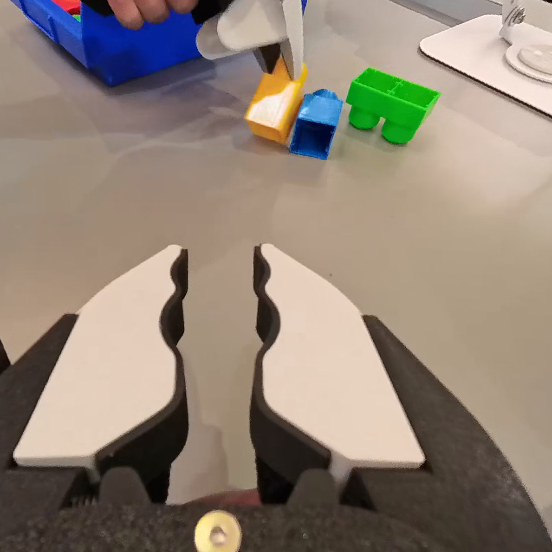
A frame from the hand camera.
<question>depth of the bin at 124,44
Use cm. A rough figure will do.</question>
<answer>32 centimeters</answer>
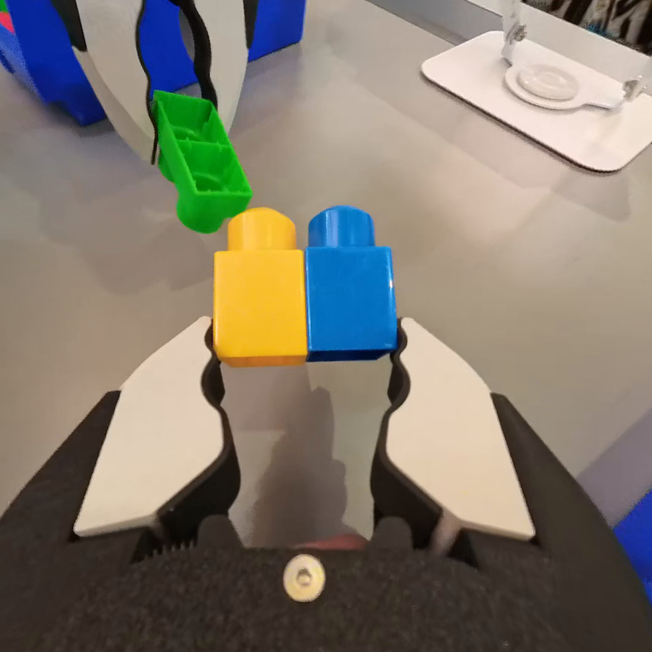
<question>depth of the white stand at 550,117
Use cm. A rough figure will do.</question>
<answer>36 centimeters</answer>
